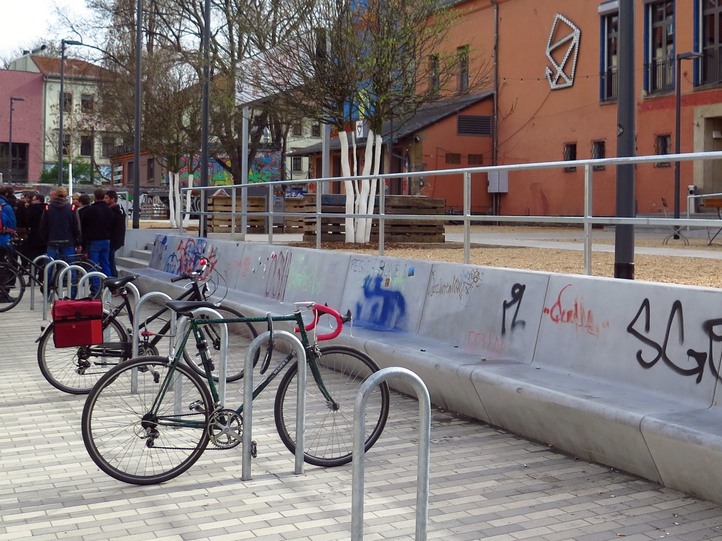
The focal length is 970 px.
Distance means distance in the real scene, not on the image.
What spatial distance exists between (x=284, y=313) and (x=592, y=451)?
5642 mm

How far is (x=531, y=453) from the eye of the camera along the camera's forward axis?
641 centimetres

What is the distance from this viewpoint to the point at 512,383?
262 inches

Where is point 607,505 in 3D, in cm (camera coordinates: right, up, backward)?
(133, -127, -527)

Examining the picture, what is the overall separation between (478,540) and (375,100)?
15042 mm

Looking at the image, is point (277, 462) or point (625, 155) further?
point (625, 155)

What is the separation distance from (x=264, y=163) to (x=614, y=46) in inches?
987

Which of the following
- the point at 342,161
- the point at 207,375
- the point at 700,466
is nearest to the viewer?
the point at 700,466

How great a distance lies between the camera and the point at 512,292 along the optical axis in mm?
7749

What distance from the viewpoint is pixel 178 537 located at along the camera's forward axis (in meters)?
4.74

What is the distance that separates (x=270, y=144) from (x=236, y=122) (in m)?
1.48

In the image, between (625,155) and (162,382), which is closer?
(162,382)

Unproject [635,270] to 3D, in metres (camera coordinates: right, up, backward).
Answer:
(3.42, -0.01, -12.18)

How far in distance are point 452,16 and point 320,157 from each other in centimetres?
2559

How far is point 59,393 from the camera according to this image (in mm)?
8530

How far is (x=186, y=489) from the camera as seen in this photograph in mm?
5619

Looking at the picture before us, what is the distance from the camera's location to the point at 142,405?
18.5ft

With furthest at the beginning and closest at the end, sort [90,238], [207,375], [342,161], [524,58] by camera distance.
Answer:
1. [524,58]
2. [342,161]
3. [90,238]
4. [207,375]

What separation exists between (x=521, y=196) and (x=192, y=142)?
80.2 feet

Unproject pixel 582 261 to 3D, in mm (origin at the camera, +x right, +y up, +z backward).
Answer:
(2005, 83, -8841)

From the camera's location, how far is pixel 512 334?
25.1 ft

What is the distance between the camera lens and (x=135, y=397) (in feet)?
18.5

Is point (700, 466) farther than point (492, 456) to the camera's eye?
No
